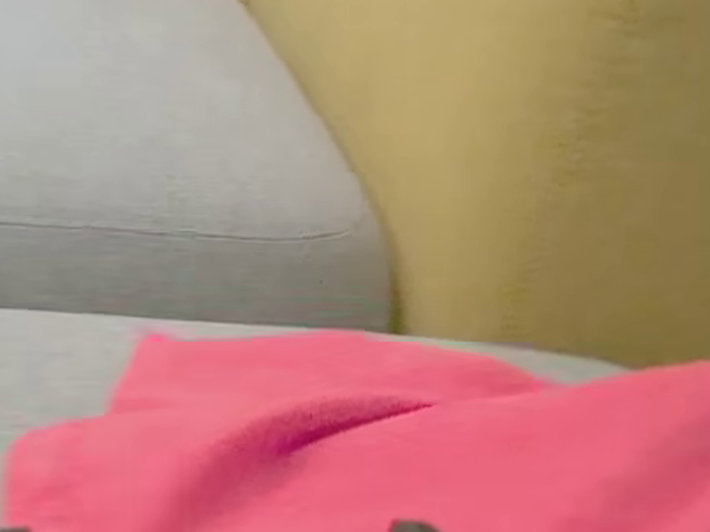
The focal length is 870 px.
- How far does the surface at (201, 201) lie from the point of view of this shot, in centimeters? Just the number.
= 52
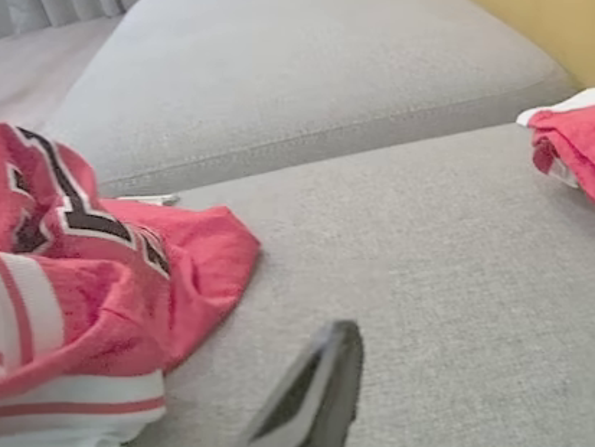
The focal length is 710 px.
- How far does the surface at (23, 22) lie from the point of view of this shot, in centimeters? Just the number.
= 367
